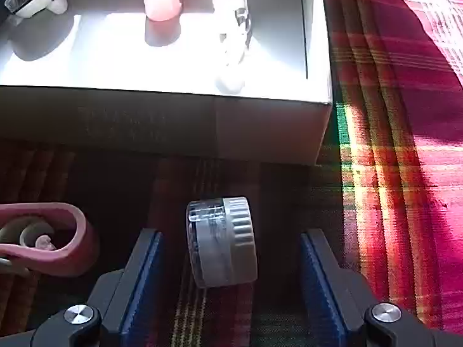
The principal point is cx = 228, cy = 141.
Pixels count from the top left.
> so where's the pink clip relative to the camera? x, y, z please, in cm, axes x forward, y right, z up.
12.1, -6.6, -3.4
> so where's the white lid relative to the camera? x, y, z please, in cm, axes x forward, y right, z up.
10.6, -0.1, -2.8
